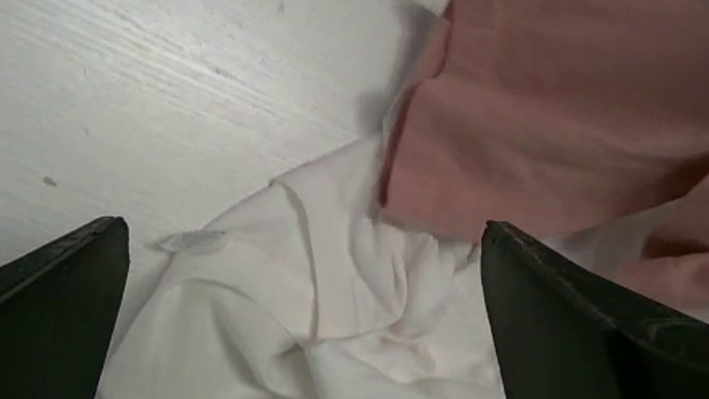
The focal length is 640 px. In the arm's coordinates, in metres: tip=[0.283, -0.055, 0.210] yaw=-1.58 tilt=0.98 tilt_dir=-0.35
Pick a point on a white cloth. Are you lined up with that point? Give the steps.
White cloth: pixel (306, 327)
Spot straight below the gripper: (148, 200)
Error right in the picture ≈ 0.081 m
Error up in the picture ≈ -0.070 m
Picture right, in the arm's axes = (cos(yaw), sin(yaw)) = (cos(-1.58), sin(-1.58)) = (-0.009, -1.000)
Picture up, in the arm's axes = (-sin(yaw), cos(yaw)) = (1.000, -0.009)
Move = error right × picture right + error up × picture up = 0.081 × (-0.009, -1.000) + (-0.070) × (1.000, -0.009) = (-0.071, -0.080) m
Goal = tip + move = (0.283, -0.055) + (-0.071, -0.080) = (0.212, -0.135) m
Length of the move = √((-0.071)² + (-0.080)²) = 0.107 m
Lined up (within 0.02 m)? 0.107 ≥ 0.02, so no
